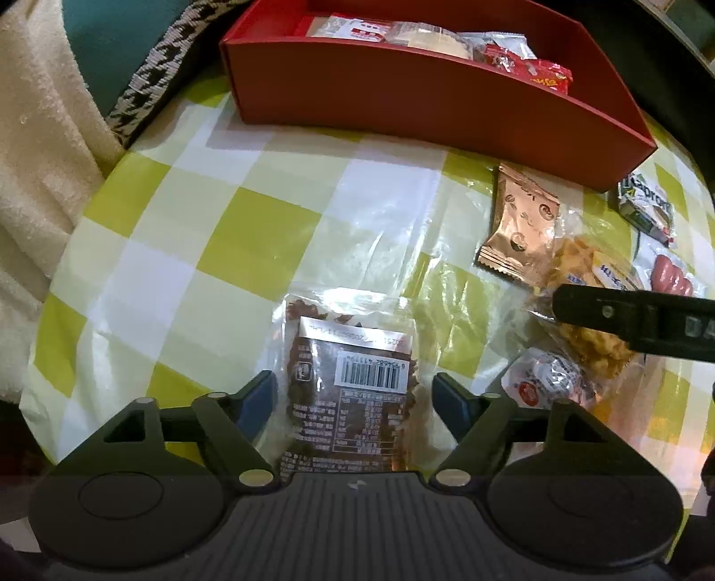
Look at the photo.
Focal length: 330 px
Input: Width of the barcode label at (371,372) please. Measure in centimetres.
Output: 1.5
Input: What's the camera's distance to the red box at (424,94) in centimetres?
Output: 16.1
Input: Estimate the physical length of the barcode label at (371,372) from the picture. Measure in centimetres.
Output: 3.3
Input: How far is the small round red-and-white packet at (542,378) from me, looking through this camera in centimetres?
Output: 16.1
